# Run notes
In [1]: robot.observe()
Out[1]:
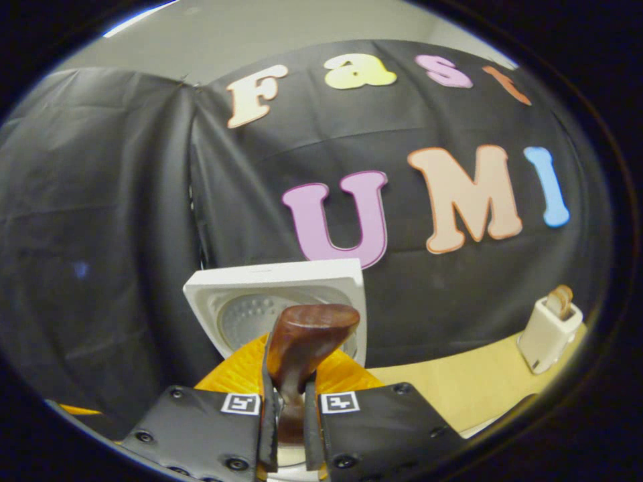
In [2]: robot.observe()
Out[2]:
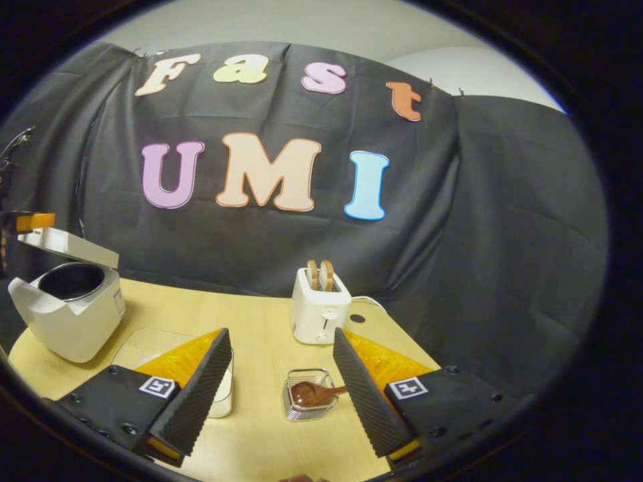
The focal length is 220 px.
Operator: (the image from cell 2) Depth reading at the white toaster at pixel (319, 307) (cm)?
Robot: 46.6
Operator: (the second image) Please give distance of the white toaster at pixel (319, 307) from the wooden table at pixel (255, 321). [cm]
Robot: 22.1
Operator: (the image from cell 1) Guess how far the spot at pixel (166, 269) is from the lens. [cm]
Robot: 46.3
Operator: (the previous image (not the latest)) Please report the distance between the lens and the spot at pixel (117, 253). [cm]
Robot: 39.3
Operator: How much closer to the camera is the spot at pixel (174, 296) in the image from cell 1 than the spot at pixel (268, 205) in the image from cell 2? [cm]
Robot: 26.4
